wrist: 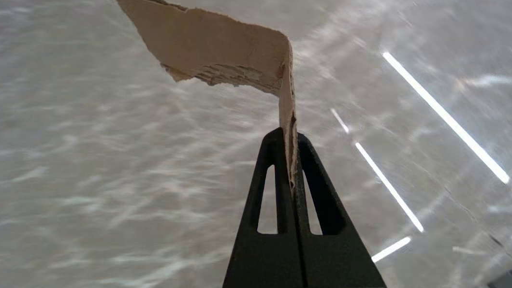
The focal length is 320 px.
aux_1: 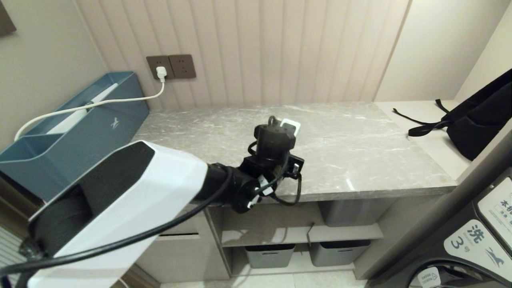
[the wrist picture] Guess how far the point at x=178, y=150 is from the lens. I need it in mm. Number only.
253
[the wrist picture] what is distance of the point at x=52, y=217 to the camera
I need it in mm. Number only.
238
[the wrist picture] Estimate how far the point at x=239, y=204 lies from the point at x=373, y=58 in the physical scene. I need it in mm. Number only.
170
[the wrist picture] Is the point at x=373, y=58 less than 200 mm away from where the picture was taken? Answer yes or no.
No.
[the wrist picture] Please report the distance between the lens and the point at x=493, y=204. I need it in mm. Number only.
204
